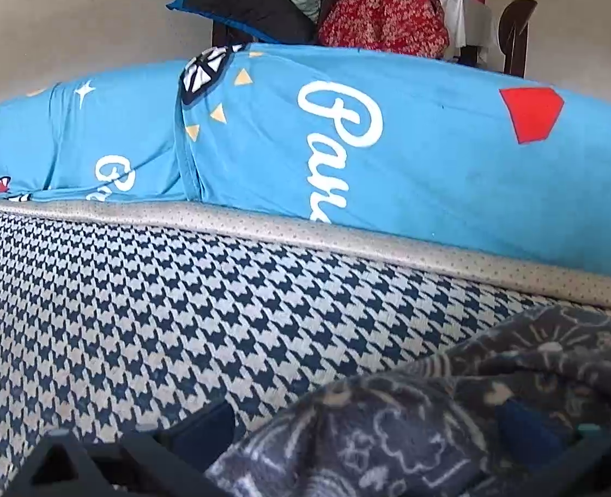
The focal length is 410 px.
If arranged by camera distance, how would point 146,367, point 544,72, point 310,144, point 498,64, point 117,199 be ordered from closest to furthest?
1. point 146,367
2. point 310,144
3. point 117,199
4. point 498,64
5. point 544,72

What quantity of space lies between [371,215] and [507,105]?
16.2cm

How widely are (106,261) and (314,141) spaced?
0.782 feet

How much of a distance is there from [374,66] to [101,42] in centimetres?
134.6

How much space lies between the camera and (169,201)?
44.0cm

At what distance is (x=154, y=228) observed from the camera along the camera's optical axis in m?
0.435

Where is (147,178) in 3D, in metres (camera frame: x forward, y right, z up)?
(0.457, -0.190, 0.088)

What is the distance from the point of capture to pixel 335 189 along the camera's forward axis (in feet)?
1.252

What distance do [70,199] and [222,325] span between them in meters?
0.349

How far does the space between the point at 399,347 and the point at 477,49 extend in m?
2.200

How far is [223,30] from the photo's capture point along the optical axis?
4.776 feet

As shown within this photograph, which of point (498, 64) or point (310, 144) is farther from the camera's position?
point (498, 64)

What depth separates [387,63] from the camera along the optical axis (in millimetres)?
353

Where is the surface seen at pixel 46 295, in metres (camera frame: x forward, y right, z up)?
(0.348, -0.264, -0.036)

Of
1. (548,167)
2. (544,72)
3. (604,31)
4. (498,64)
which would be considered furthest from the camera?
(544,72)

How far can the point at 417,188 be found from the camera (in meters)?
0.356

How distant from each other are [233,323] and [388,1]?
1.150m

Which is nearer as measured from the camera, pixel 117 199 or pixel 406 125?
pixel 406 125

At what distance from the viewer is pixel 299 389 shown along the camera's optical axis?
0.246m

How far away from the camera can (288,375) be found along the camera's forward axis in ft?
0.839

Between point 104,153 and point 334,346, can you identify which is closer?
point 334,346

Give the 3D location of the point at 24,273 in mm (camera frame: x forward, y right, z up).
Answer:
(389, -328, -14)

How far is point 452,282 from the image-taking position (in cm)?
32.7
